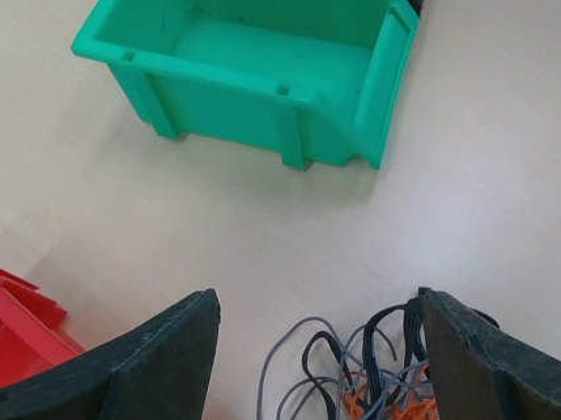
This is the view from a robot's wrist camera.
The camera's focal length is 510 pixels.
distance, fingertips to the green bin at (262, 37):
28.9 cm
